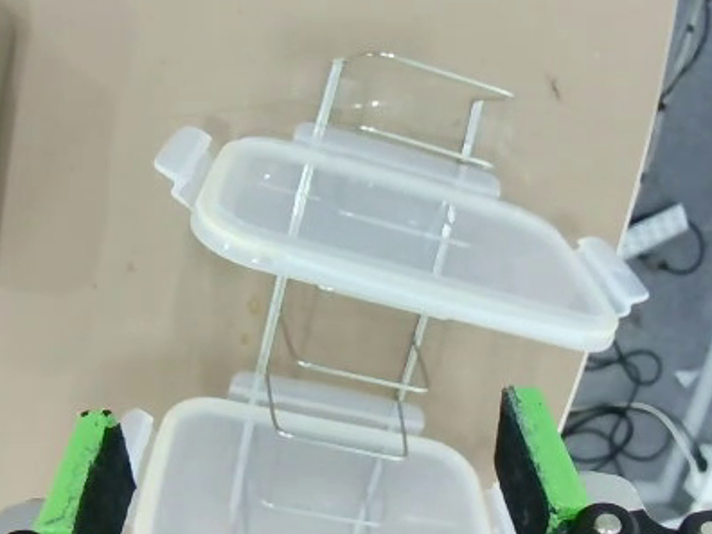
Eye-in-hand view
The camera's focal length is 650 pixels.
Compute the depth of the rack at (270, 349) in camera coordinates. (in centimeters)
=> about 39.9 cm
Report the depth value at point (658, 119). (in centimeters)
=> about 132.7 cm
Tell me: point (524, 403) or point (150, 223), which is nearer the camera?
=> point (524, 403)
